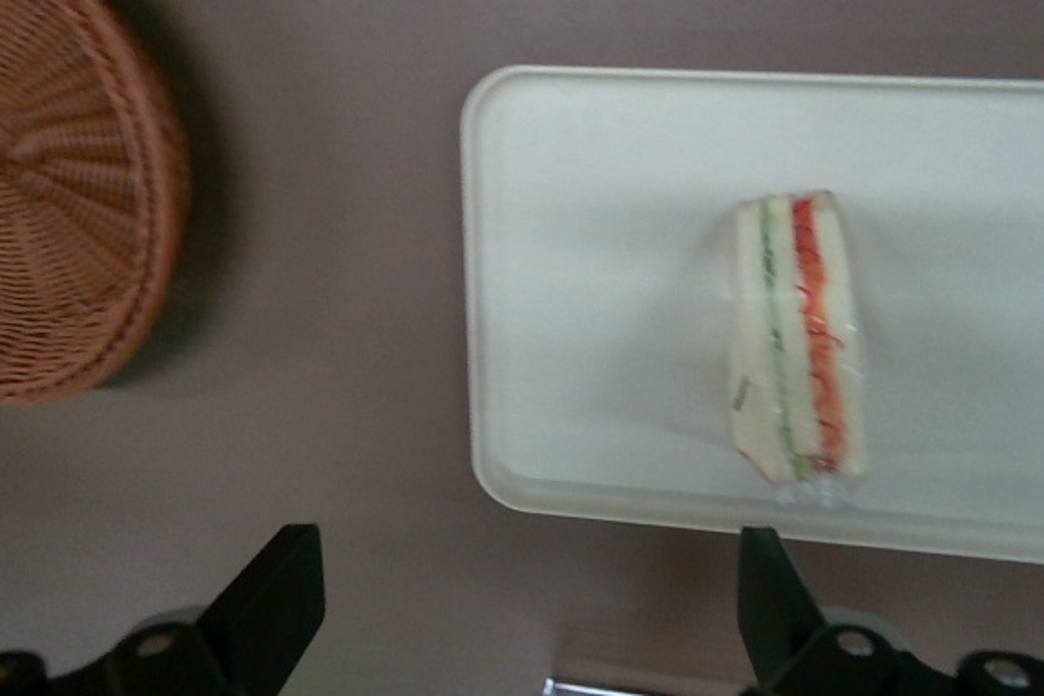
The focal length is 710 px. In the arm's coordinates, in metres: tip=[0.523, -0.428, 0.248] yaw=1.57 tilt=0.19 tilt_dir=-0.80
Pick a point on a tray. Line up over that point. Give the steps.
Tray: pixel (584, 316)
Going straight down, the gripper lands at: (624, 270)
Offset right in the picture ~ -0.023 m
Offset up in the picture ~ -0.028 m
Picture right, in the arm's axes = (cos(yaw), sin(yaw)) = (cos(1.57), sin(1.57)) = (0.001, 1.000)
Picture up, in the arm's axes = (-sin(yaw), cos(yaw)) = (-1.000, 0.001)
Move = offset right * picture right + offset up * picture up = -0.023 * (0.001, 1.000) + (-0.028) * (-1.000, 0.001) = (0.028, -0.023) m
Goal = tip + move = (0.523, -0.428) + (0.028, -0.023) = (0.551, -0.451) m
Length of the move = sqrt(0.028**2 + (-0.023)**2) = 0.036 m
Already lined up (within 0.02 m)? 0.036 >= 0.02, so no
